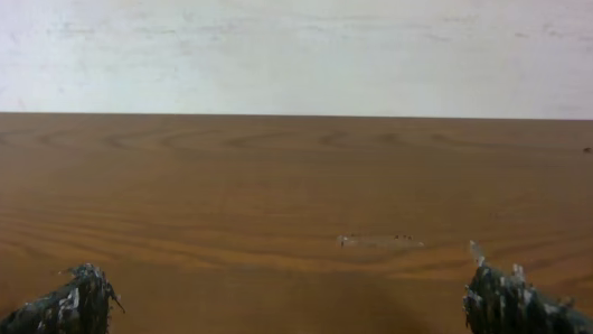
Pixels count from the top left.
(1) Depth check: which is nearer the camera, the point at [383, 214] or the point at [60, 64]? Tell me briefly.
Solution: Pretty sure it's the point at [383, 214].
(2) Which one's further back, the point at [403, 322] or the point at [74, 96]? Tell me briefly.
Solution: It's the point at [74, 96].
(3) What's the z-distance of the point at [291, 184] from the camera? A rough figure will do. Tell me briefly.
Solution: 44 cm or so.
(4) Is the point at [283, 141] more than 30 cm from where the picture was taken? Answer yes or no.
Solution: yes
